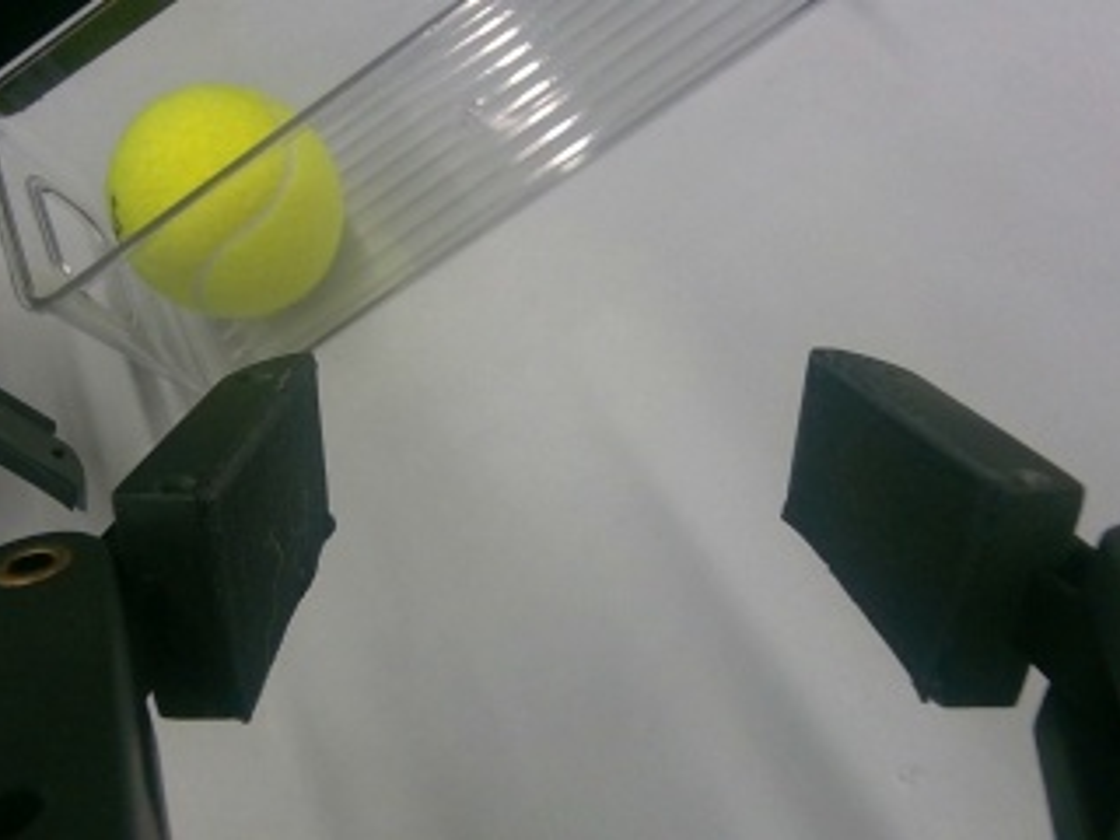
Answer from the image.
### Would a ruler show the tennis ball as wider than 3.6 inches? Write 1 for yes and 0 for no.
0

### Report the depth value at the tennis ball. I need it in inches. Roughly is fine.
8 inches

